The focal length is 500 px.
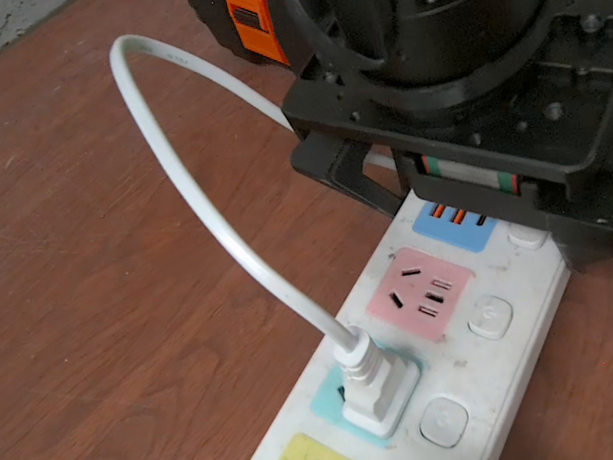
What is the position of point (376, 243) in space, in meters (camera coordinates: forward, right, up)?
(0.252, 0.037, -0.007)

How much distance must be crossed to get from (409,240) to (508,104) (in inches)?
2.96

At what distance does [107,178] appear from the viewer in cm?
35.2

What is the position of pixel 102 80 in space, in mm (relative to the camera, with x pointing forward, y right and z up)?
(427, -141, 98)

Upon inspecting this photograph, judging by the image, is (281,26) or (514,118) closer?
(514,118)

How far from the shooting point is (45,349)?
0.930 ft

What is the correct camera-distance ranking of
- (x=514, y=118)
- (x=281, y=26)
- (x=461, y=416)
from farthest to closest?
(x=281, y=26)
(x=461, y=416)
(x=514, y=118)

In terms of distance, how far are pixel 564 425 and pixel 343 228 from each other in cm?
14.0

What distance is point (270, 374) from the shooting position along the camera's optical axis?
0.753 feet

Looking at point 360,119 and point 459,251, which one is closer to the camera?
point 360,119

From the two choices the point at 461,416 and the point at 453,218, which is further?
the point at 453,218

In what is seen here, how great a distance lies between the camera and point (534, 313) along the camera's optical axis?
0.166 m

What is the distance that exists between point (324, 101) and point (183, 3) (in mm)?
330

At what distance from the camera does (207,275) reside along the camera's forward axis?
0.277 m

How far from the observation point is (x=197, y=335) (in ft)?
0.841

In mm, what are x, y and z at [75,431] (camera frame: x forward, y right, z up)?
(248, -101, -86)

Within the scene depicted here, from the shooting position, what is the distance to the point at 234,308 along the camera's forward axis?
0.850 ft

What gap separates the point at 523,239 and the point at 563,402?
0.063 m

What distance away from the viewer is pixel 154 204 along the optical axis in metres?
0.324

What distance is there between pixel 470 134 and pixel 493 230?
6.6 cm

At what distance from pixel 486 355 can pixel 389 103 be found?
0.084m

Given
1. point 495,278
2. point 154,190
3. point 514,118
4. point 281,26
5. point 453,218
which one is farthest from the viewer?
point 154,190

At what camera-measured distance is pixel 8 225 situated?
355 millimetres
